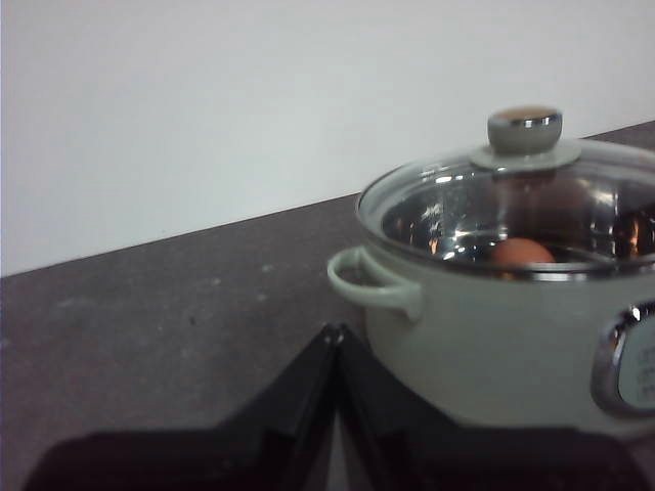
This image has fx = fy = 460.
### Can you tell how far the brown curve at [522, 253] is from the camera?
36.1 centimetres

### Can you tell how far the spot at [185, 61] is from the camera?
65.3 centimetres

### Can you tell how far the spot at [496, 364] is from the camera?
25.7 centimetres

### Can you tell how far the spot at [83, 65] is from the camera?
62.4 centimetres

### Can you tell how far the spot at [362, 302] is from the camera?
27.2 centimetres

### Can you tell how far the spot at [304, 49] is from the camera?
68.9 centimetres

